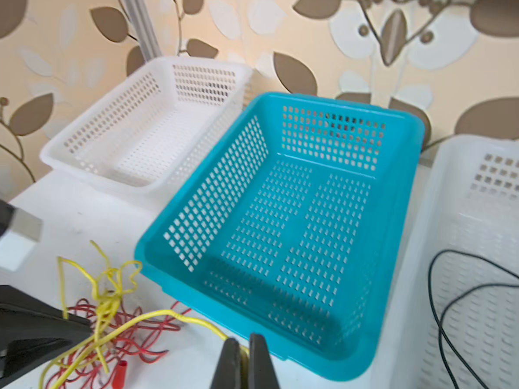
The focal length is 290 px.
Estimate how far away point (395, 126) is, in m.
0.42
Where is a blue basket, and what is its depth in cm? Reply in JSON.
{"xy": [272, 240], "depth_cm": 43.6}
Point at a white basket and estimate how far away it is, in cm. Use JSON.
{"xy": [135, 144], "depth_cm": 63.6}
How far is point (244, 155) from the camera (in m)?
0.48
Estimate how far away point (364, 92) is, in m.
0.52
